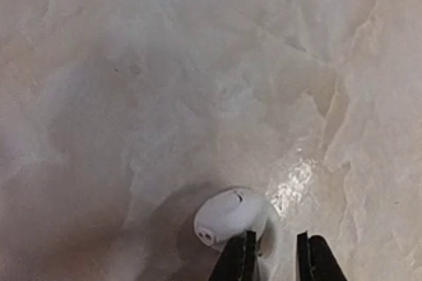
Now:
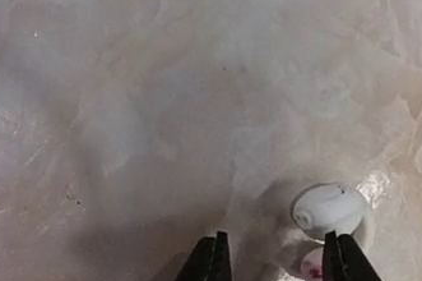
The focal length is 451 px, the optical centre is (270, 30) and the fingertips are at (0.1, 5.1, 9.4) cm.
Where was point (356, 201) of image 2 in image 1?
[258, 207]
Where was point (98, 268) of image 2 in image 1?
out of view
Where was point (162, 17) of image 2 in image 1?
[51, 16]
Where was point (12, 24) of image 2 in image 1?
out of view
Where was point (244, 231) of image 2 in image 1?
[145, 241]
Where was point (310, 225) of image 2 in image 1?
[213, 233]
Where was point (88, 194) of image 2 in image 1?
out of view
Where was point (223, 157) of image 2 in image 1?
[119, 163]
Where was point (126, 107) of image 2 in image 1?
[16, 114]
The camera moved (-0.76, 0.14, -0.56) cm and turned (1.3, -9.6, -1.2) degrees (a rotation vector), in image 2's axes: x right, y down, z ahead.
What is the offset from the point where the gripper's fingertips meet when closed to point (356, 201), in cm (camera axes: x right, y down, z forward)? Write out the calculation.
Same point in image 1: (258, 207)
Lens distortion: too large to triangulate
Depth by eye ≈ 10.7 cm
Right of the camera ≈ 2.2 cm
Down from the camera ≈ 4.3 cm
From the fingertips = (right, down, depth) - fingertips = (2.2, 4.3, 10.7) - (0.1, 5.1, 9.4) = (2.1, -0.8, 1.3) cm
Between the fingers? maybe
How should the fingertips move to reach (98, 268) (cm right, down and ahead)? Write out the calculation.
Same point in image 1: out of view, so can't triangulate
Depth by eye ≈ 9.0 cm
Right of the camera ≈ -4.0 cm
Down from the camera ≈ 5.6 cm
From the fingertips = (right, down, depth) - fingertips = (-4.0, 5.6, 9.0) - (0.1, 5.1, 9.4) = (-4.1, 0.5, -0.4) cm
Between the fingers? maybe
